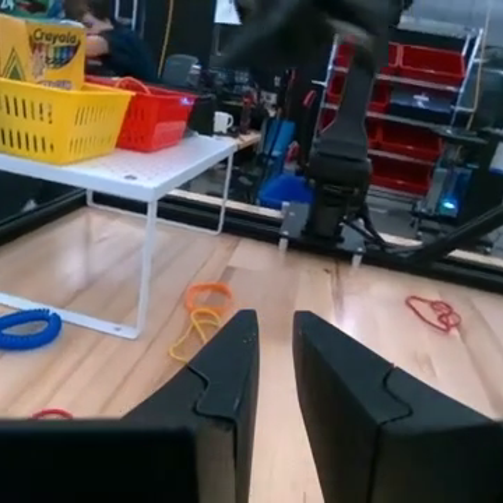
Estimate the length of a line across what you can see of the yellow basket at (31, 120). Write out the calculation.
Actual span ≈ 5.5 cm
Opposite edges: (2, 152), (13, 81)
Span in pixels = sqrt((13 - 2)^2 + (152 - 81)^2) = 72 px
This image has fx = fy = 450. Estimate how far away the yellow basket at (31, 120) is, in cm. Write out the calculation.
Distance from the camera = focal length * actual span / span in pixels = 450 * 5.5 / 72 = 34.4 cm
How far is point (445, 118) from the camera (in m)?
3.62
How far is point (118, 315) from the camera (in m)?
0.42
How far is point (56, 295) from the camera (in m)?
0.44
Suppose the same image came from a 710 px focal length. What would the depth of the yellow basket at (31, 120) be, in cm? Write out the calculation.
Distance from the camera = focal length * actual span / span in pixels = 710 * 5.5 / 72 = 54.2 cm
